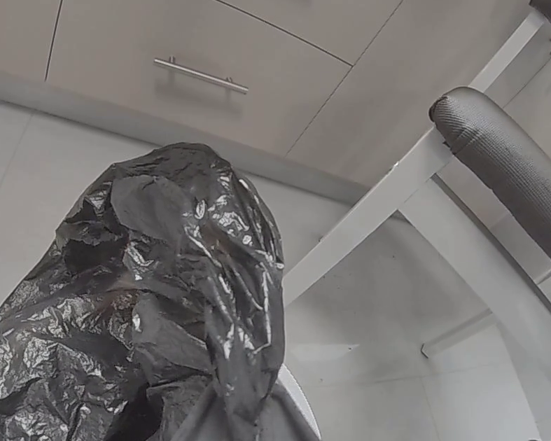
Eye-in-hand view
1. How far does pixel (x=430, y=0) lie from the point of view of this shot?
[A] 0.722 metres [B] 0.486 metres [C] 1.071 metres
B
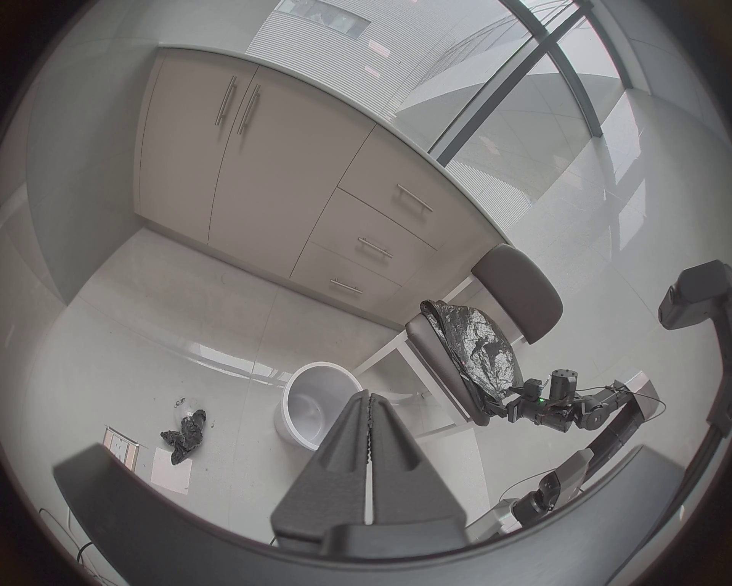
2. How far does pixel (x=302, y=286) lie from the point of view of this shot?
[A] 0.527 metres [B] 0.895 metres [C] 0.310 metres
B
